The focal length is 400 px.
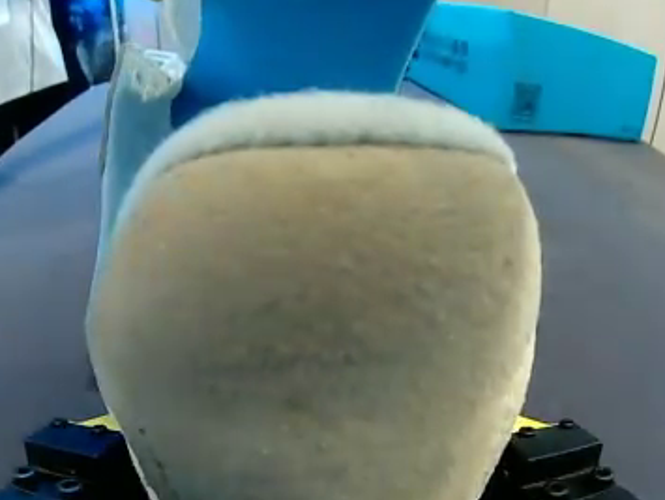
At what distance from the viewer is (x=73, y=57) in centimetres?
155.9

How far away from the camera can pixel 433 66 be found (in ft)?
1.72

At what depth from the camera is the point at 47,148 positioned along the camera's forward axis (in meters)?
0.40

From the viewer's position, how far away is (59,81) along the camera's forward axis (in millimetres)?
977

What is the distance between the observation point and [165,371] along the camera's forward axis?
4.8 cm

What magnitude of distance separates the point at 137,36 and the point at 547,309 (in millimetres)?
2171

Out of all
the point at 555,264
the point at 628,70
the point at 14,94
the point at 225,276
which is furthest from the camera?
the point at 14,94

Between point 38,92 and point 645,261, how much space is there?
4.734 feet

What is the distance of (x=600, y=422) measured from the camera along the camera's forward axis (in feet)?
0.41

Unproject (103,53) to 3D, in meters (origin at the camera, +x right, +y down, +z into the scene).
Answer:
(-1.179, -1.043, 1.624)

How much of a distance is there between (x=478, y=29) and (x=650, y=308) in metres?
0.36

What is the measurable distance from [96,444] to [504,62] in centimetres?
45.5

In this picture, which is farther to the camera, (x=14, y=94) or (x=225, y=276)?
(x=14, y=94)

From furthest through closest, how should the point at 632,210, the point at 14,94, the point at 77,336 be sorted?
1. the point at 14,94
2. the point at 632,210
3. the point at 77,336

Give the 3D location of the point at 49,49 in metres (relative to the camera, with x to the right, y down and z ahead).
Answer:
(-0.904, -0.661, 0.910)

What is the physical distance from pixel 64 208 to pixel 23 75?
3.417 ft

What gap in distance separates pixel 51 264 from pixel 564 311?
0.990 feet

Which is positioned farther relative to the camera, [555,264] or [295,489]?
[555,264]

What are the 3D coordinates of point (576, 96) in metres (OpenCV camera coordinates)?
(0.303, -0.191, 0.395)

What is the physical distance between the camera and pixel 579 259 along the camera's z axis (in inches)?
8.43

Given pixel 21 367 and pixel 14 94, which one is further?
pixel 14 94

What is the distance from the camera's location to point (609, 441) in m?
0.12

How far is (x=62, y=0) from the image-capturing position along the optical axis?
4.581ft
